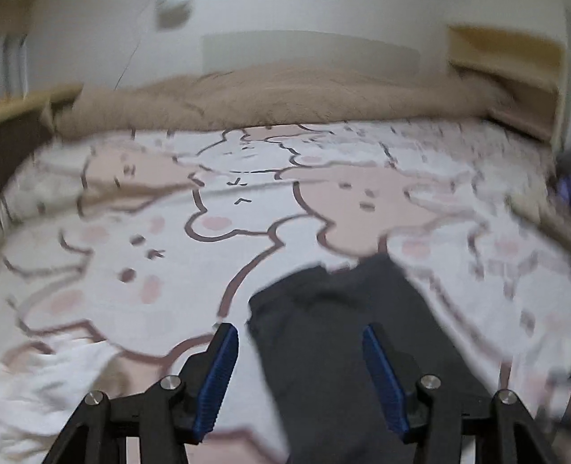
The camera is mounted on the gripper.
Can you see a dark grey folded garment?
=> yes
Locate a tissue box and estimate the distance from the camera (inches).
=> There isn't a tissue box in this view.
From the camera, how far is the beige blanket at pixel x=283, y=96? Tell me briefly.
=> Around 34.7 inches.
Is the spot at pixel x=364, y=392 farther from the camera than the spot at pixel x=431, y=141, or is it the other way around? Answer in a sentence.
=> I think the spot at pixel x=431, y=141.
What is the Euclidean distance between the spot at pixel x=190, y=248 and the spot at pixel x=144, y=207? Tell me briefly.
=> Around 6.9 inches, point to point.
